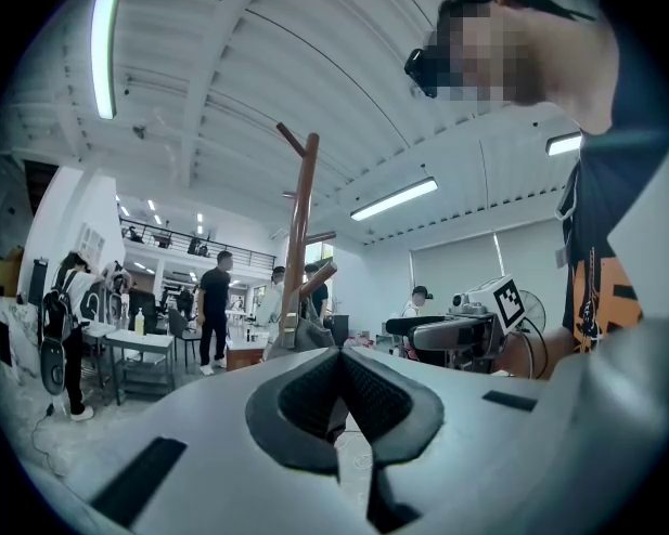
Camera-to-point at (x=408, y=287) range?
3.29 m.
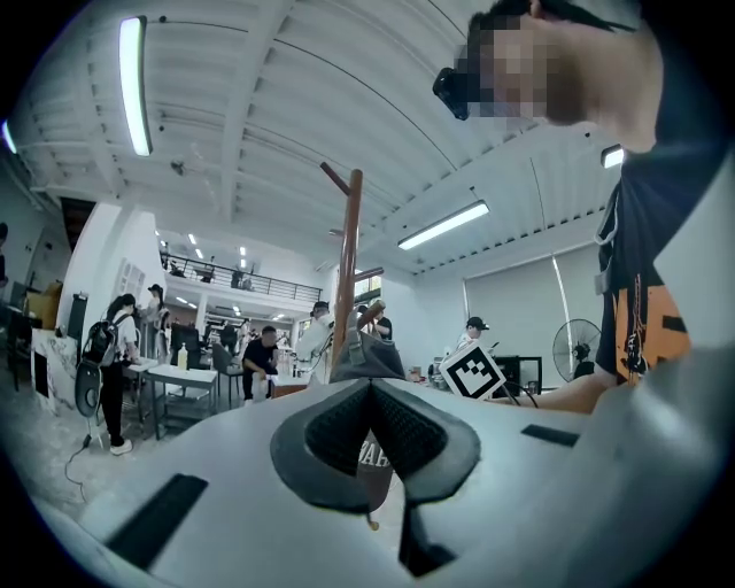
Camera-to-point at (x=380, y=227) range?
2.35 m.
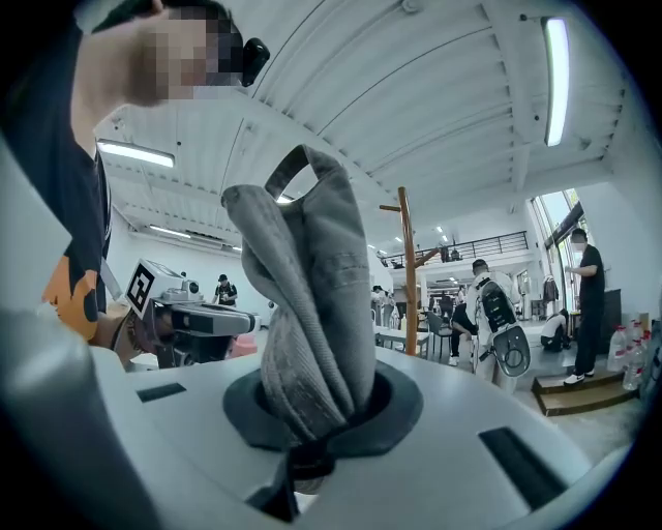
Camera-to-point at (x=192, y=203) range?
2.49 m.
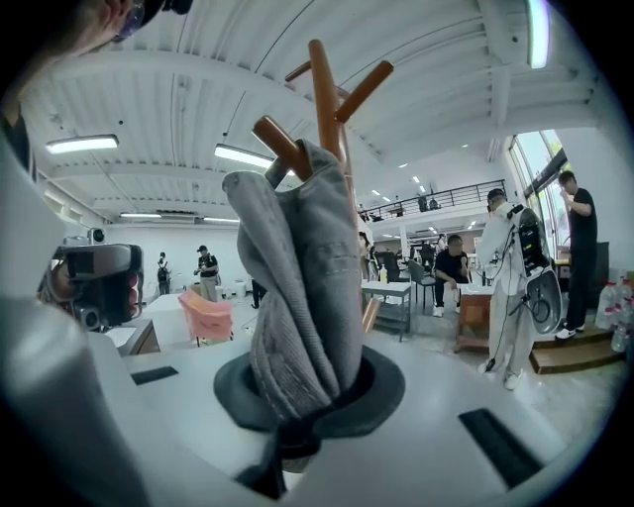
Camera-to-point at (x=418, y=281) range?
2.07 m.
